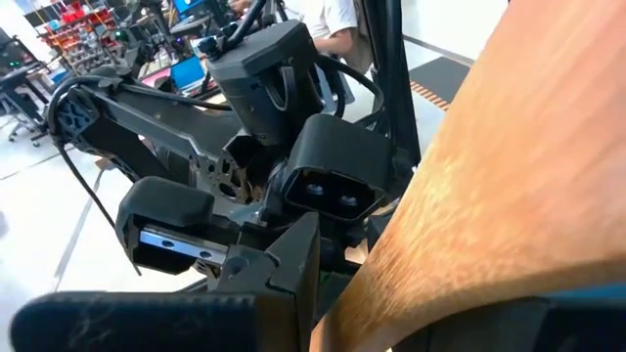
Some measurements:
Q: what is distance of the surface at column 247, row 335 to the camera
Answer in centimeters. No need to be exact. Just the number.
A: 4
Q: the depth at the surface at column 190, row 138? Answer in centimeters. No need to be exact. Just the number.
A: 30
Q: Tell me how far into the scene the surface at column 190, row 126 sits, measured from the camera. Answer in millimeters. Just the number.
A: 305
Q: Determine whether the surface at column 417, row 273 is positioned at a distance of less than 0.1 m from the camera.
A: yep
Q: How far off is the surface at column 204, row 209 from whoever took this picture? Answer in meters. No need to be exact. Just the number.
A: 0.16
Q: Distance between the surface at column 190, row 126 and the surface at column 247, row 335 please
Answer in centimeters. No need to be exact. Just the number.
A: 30
